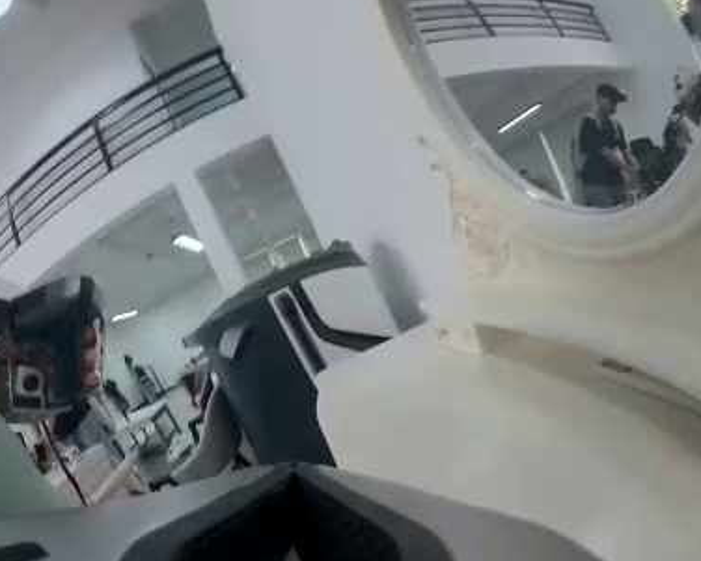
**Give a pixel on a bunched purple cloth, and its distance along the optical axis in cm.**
No bunched purple cloth in view, so I can't say.

